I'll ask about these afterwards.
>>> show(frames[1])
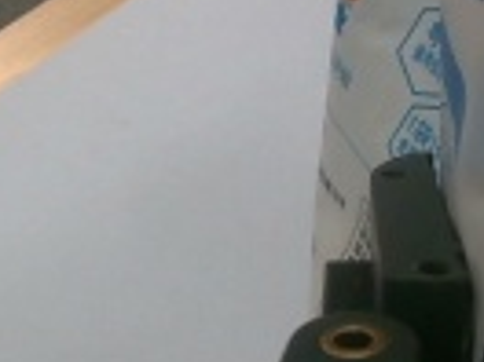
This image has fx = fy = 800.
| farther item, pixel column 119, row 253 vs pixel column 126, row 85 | Pixel column 126, row 85 |
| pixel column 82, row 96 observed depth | 32.0 centimetres |
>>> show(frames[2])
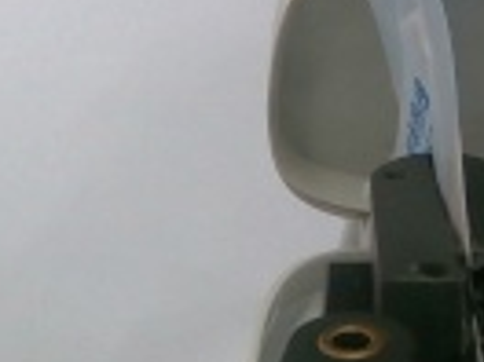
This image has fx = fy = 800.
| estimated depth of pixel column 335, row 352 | 7.8 centimetres |
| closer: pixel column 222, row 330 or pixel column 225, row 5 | Pixel column 222, row 330 |
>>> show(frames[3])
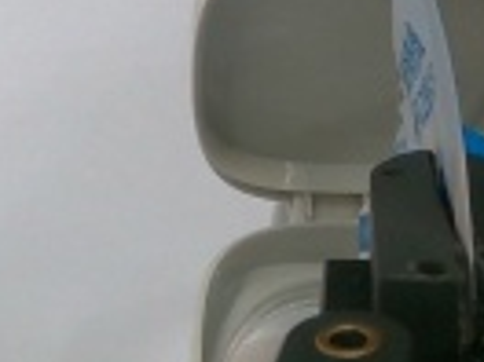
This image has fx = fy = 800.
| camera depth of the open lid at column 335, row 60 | 17.8 centimetres |
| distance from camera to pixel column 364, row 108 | 19.0 centimetres |
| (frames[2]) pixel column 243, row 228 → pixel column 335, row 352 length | 23.0 centimetres |
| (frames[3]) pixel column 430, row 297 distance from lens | 8.3 centimetres |
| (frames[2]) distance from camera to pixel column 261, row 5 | 38.1 centimetres |
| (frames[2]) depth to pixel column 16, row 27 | 36.3 centimetres |
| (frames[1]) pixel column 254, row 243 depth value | 26.1 centimetres |
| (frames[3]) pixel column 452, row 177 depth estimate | 10.7 centimetres |
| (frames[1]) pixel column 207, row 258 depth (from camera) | 26.0 centimetres |
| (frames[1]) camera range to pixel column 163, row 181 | 28.5 centimetres |
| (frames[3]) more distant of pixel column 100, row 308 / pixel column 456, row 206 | Pixel column 100, row 308 |
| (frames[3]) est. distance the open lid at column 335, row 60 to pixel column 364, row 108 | 1.7 centimetres |
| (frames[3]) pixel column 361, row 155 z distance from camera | 20.4 centimetres |
